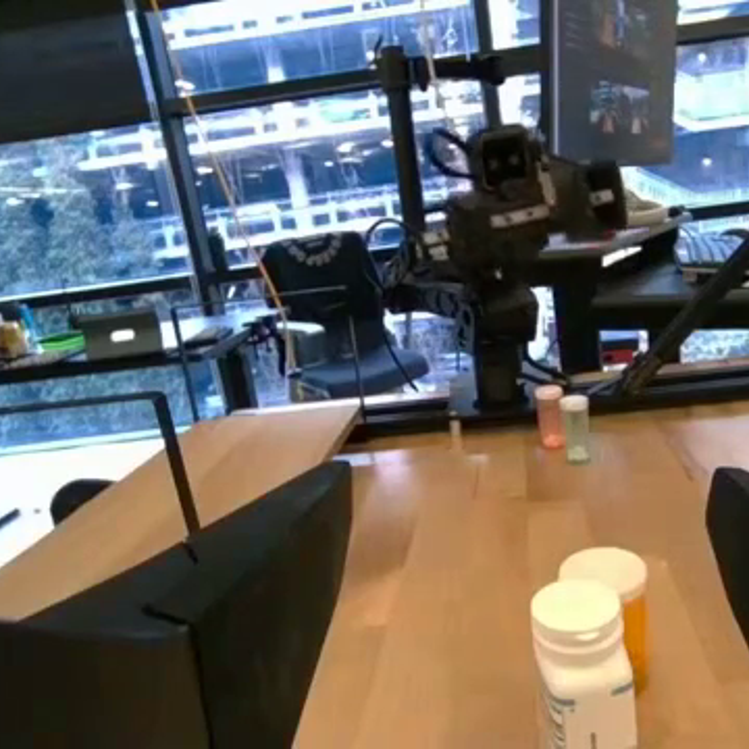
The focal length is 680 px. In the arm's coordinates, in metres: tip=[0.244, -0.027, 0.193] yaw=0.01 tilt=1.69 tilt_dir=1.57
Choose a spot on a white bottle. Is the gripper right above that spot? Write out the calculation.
White bottle: pixel (587, 706)
Where the gripper would land: below the image
Error right in the image ≈ 0.022 m
Error up in the image ≈ 0.139 m
Image right, in the arm's axes = (cos(yaw), sin(yaw)) = (cos(0.01), sin(0.01)) = (1.000, 0.010)
Image up, in the arm's axes = (-sin(yaw), cos(yaw)) = (-0.010, 1.000)
Move = error right × image right + error up × image up = 0.022 × (1.000, 0.010) + 0.139 × (-0.010, 1.000) = (0.021, 0.139) m
Target = tip + move = (0.244, -0.027) + (0.021, 0.139) = (0.265, 0.112) m
Length of the move = √(0.021² + 0.139²) = 0.141 m
Lined up (within 0.02 m)? 0.141 ≥ 0.02, so no
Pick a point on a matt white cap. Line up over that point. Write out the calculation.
Matt white cap: pixel (606, 564)
Where the gripper would land: below the image
Error right in the image ≈ 0.046 m
Error up in the image ≈ 0.218 m
Image right, in the arm's axes = (cos(yaw), sin(yaw)) = (cos(0.01), sin(0.01)) = (1.000, 0.010)
Image up, in the arm's axes = (-sin(yaw), cos(yaw)) = (-0.010, 1.000)
Move = error right × image right + error up × image up = 0.046 × (1.000, 0.010) + 0.218 × (-0.010, 1.000) = (0.044, 0.218) m
Target = tip + move = (0.244, -0.027) + (0.044, 0.218) = (0.288, 0.191) m
Length of the move = √(0.044² + 0.218²) = 0.222 m
Lined up already (within 0.02 m)? 0.222 ≥ 0.02, so no
